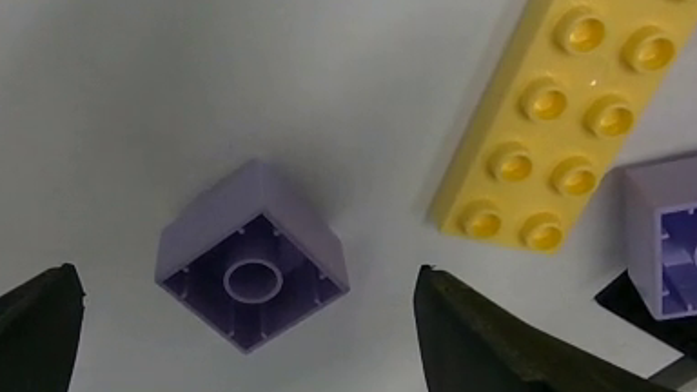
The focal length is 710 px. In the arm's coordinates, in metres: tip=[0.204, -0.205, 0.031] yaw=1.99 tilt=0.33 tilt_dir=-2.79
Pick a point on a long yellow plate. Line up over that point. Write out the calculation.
Long yellow plate: at (616, 29)
Spot straight below the gripper: (245, 254)
Offset right in the image ≈ 0.076 m
Offset up in the image ≈ 0.046 m
Image right, in the arm's axes = (cos(yaw), sin(yaw)) = (cos(1.99), sin(1.99)) = (-0.407, 0.913)
Image up, in the arm's axes = (-sin(yaw), cos(yaw)) = (-0.913, -0.407)
Move = offset right * image right + offset up * image up = 0.076 * (-0.407, 0.913) + 0.046 * (-0.913, -0.407) = (-0.073, 0.051) m
Goal = tip + move = (0.204, -0.205) + (-0.073, 0.051) = (0.131, -0.154) m
Length of the move = sqrt((-0.073)^2 + 0.051^2) = 0.089 m
Lined up to begin with (within 0.02 m)? 0.089 >= 0.02, so no
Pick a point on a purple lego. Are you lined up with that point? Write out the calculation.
Purple lego: at (255, 256)
Spot straight below the gripper: (245, 254)
Offset right in the image ≈ 0.002 m
Offset up in the image ≈ -0.001 m
Image right, in the arm's axes = (cos(yaw), sin(yaw)) = (cos(1.99), sin(1.99)) = (-0.407, 0.913)
Image up, in the arm's axes = (-sin(yaw), cos(yaw)) = (-0.913, -0.407)
Move = offset right * image right + offset up * image up = 0.002 * (-0.407, 0.913) + (-0.001) * (-0.913, -0.407) = (0.000, 0.002) m
Goal = tip + move = (0.204, -0.205) + (0.000, 0.002) = (0.204, -0.203) m
Length of the move = sqrt(0.000^2 + 0.002^2) = 0.002 m
Lined up (within 0.02 m)? 0.002 < 0.02, so yes
